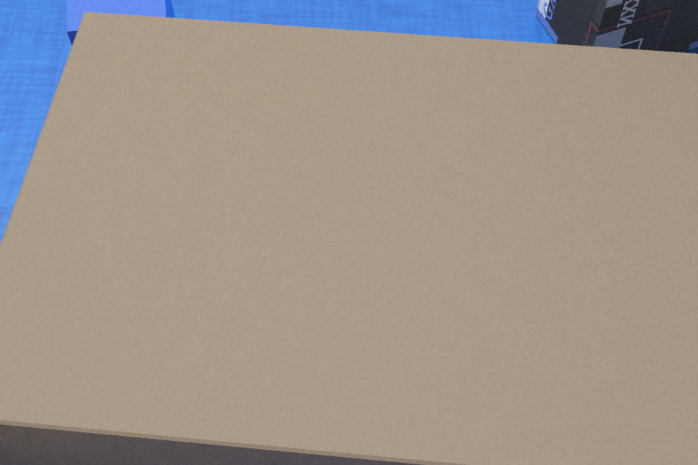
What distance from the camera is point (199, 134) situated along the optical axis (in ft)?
0.91

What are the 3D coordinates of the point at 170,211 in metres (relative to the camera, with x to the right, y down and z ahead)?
(-0.051, -0.006, 0.261)

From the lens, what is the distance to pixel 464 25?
36.9cm

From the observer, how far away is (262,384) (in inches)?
9.14

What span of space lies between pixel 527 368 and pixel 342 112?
9.8 centimetres

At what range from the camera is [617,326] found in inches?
9.48

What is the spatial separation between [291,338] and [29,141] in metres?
0.16

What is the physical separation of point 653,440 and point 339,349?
8.1 centimetres

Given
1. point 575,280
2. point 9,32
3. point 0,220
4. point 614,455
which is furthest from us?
point 9,32

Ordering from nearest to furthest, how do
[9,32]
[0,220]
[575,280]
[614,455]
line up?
[614,455], [575,280], [0,220], [9,32]

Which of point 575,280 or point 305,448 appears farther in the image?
point 575,280

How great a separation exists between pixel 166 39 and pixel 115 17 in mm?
21

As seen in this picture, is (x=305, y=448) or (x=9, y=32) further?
(x=9, y=32)

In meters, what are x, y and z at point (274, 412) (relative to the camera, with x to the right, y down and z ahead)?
(-0.019, 0.045, 0.228)

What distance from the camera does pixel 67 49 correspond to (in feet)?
1.19

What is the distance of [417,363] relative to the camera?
0.23 metres

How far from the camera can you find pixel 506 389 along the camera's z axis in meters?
0.23

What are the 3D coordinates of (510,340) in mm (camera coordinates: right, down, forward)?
(42, 28, 239)

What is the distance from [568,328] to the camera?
0.24 m

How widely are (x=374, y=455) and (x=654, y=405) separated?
0.235 feet

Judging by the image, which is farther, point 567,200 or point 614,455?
point 567,200

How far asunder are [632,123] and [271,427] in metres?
0.14

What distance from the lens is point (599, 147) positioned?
0.896 ft
